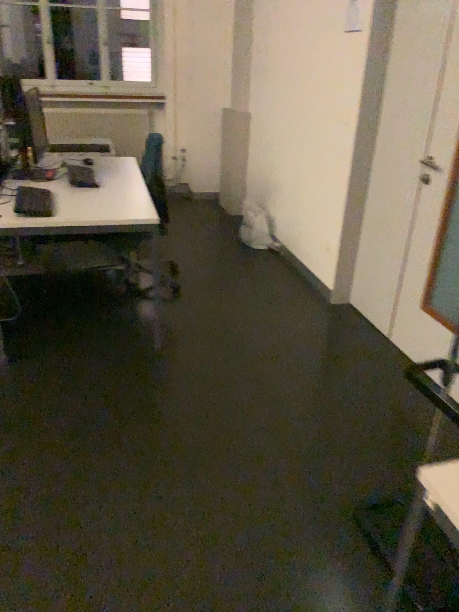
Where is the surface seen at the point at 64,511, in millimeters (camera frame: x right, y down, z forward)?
(-556, 719, 1720)

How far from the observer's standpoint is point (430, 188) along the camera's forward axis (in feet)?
7.98

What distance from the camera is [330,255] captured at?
10.9ft

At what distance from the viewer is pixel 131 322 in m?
2.96

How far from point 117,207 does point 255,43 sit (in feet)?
8.49

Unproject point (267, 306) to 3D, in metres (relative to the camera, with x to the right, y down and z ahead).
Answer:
(0.25, 0.04, 3.24)

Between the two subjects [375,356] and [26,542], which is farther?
[375,356]

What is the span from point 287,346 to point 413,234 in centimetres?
88

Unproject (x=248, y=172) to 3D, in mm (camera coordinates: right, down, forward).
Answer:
(187, -1183, 4723)

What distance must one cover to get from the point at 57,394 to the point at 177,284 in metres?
1.35

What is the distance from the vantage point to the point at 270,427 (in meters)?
2.16

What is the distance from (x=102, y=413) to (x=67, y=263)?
5.86ft

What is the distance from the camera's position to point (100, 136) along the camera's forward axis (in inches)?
185

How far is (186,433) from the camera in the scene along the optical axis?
83.2 inches

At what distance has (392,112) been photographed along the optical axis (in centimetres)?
267

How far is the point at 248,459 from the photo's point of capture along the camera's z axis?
1984 millimetres

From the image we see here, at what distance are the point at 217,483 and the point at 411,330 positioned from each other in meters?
1.37

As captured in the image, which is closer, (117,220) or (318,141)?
(117,220)

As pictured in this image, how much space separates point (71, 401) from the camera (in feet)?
7.45

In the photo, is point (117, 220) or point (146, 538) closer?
point (146, 538)

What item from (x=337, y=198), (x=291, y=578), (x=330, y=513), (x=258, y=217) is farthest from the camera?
(x=258, y=217)

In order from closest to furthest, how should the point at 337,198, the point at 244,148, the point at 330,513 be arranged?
1. the point at 330,513
2. the point at 337,198
3. the point at 244,148

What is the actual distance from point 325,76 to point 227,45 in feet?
7.12
